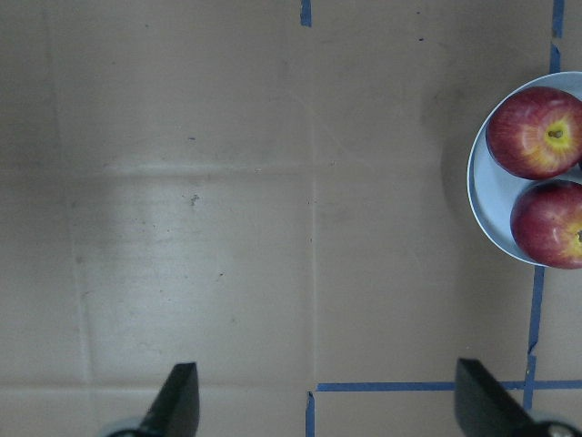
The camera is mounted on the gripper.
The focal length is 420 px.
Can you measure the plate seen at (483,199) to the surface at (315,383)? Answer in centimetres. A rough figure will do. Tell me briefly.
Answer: Roughly 26 cm.
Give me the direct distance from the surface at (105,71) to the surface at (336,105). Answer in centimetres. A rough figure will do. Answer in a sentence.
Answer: That's roughly 22 cm.
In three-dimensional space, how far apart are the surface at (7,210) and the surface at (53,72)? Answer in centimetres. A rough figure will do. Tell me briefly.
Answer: Roughly 15 cm.
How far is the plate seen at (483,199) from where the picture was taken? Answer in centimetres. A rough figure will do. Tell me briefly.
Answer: 41 cm, roughly.
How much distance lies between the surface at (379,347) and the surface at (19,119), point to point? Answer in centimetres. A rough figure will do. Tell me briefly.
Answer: Around 43 cm.
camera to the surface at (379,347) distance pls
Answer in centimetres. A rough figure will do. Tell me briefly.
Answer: Looks like 44 cm.
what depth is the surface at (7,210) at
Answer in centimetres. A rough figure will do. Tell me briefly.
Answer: Roughly 43 cm.
